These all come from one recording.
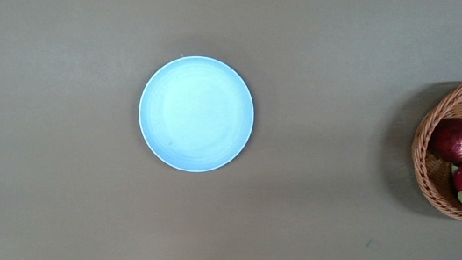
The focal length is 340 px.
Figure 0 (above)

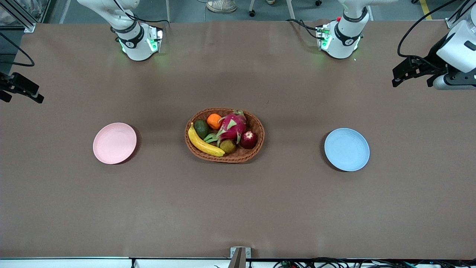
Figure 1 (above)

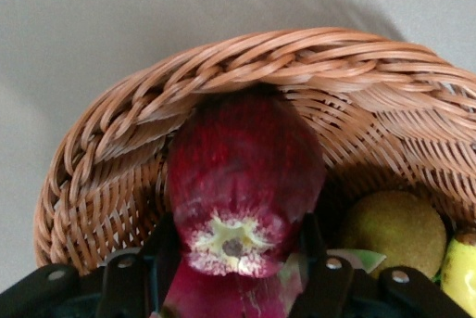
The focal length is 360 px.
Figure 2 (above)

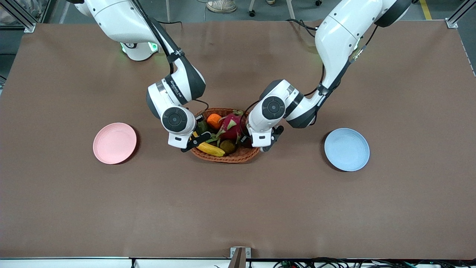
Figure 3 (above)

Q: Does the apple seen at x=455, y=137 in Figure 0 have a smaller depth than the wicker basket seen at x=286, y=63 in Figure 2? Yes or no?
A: No
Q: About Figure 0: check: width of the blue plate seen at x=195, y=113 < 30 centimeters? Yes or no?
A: Yes
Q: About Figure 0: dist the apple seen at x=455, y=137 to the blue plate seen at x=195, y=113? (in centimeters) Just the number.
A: 42.0
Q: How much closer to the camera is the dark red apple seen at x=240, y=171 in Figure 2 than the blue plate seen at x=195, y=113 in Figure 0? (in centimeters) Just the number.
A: 48.0
